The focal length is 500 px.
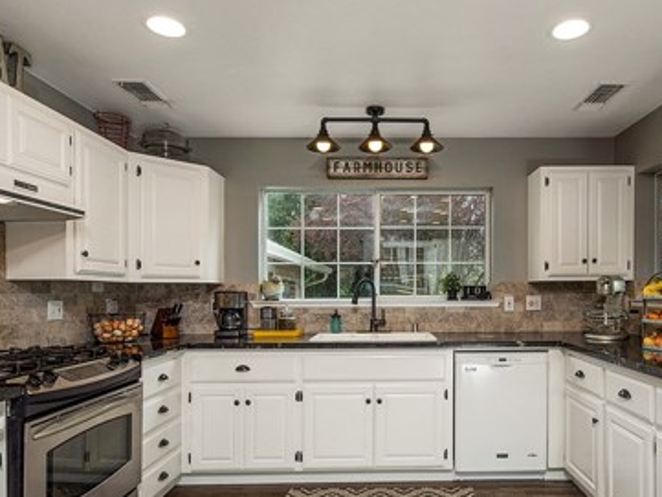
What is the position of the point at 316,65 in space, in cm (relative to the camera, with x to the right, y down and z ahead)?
(-6, -94, 271)

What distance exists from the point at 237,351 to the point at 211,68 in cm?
163

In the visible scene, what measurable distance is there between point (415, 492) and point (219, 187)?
254 cm

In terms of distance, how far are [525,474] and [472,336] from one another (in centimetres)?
96

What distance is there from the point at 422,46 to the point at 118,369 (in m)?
2.09

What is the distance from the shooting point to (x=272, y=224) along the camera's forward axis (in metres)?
4.05

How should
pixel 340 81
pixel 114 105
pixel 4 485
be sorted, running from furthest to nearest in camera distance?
pixel 114 105, pixel 340 81, pixel 4 485

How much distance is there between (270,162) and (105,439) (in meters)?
2.33

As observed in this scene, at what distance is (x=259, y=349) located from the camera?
315 centimetres

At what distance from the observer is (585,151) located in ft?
12.2

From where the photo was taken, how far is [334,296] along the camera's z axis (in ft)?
12.9

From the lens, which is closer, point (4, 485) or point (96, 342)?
point (4, 485)

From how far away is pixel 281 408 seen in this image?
311cm

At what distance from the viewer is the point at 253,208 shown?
156 inches

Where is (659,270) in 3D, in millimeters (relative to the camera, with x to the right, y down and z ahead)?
(2274, 152, 3191)

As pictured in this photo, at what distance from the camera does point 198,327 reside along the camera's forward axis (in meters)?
3.92

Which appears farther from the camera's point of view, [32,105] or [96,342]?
[96,342]

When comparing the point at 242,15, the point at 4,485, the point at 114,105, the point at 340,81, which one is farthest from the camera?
the point at 114,105

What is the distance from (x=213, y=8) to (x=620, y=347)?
2623 mm

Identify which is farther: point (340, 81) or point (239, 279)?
point (239, 279)

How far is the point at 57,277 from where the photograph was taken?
2.79 meters

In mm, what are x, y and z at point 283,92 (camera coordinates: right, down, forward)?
(-259, -904, 3095)

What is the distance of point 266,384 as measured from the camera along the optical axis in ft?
10.3
